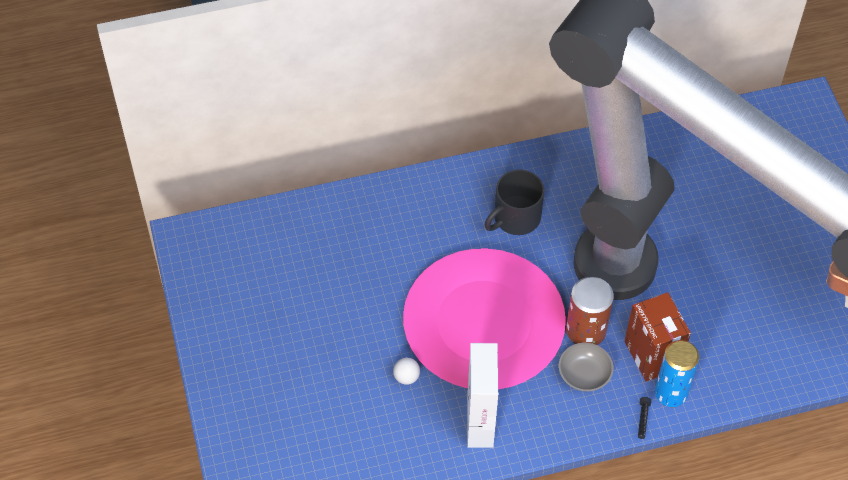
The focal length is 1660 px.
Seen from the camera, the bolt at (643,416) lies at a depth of 2.62 metres.
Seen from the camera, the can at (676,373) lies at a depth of 2.54 metres.
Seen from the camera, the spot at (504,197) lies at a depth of 2.84 metres.
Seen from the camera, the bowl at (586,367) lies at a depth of 2.68 metres.
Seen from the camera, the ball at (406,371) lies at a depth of 2.63 metres.
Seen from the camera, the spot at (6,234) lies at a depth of 3.71 metres.
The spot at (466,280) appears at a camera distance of 2.76 metres.
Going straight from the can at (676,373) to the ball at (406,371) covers 0.42 metres.
